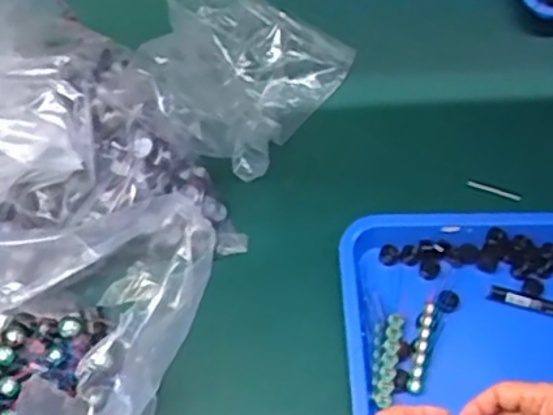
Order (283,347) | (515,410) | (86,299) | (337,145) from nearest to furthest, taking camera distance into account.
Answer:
1. (515,410)
2. (86,299)
3. (283,347)
4. (337,145)

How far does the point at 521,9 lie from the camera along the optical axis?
0.956 meters

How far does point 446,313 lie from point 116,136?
370 mm

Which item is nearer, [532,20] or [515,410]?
[515,410]

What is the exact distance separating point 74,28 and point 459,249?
0.483 metres

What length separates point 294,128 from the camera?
33.65 inches

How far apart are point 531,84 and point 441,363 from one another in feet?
1.270

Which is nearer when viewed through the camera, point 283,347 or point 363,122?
point 283,347

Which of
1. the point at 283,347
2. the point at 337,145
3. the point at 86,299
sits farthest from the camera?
the point at 337,145

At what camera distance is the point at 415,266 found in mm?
789

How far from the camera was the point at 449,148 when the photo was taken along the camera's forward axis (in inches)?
35.11

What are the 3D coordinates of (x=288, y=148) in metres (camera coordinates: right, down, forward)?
(0.014, -0.067, 0.848)

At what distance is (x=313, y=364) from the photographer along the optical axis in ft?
2.581

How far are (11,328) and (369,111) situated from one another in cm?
46.7

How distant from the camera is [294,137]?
85.3 cm

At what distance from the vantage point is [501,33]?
0.933 meters

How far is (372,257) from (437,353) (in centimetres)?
12.2

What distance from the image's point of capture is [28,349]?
0.632m

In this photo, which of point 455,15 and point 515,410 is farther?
point 455,15

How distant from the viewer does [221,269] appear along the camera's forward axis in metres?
0.787

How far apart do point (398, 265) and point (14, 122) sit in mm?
403

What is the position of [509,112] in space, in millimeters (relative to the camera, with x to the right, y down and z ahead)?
(285, -116, 903)

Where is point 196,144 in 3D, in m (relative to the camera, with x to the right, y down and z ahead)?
(-0.081, -0.064, 0.762)
